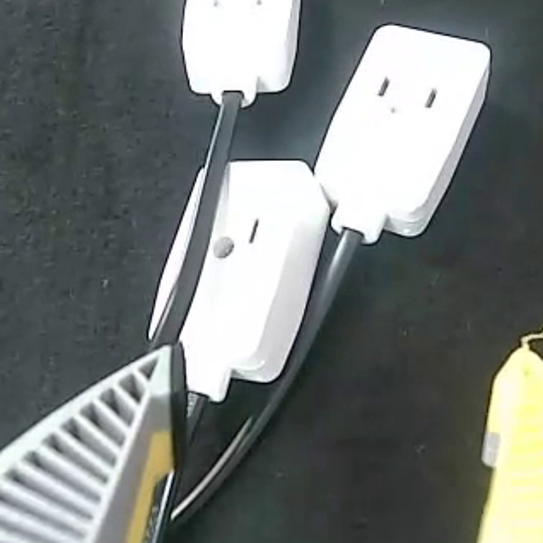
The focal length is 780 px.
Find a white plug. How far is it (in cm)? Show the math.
Position in the image: (410, 108)
Edges: (339, 108), (459, 157)
Size in pixels = sqrt((459 - 339)**2 + (157 - 108)**2) = 130 px
True size ~ 3.0 cm
Depth = focal length * true size / size in pixels = 780 * 3.0 / 130 = 18.0 cm
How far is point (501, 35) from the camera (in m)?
0.212
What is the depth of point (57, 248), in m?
0.203
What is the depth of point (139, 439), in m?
0.105
